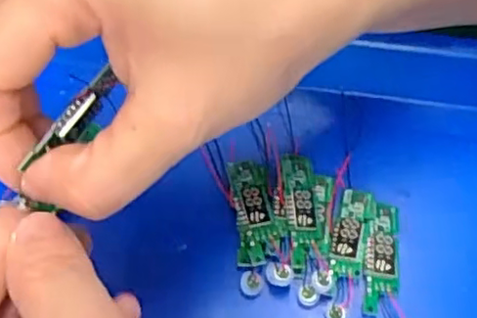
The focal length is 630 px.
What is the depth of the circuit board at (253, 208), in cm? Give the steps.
Endpoints: (247, 160), (260, 266)
Real size ≈ 4.1 cm
Apparent size = √((260 - 247)² + (266 - 160)²) = 107 px
Distance from the camera = focal length × real size / apparent size = 630 × 4.1 / 107 = 24.1 cm
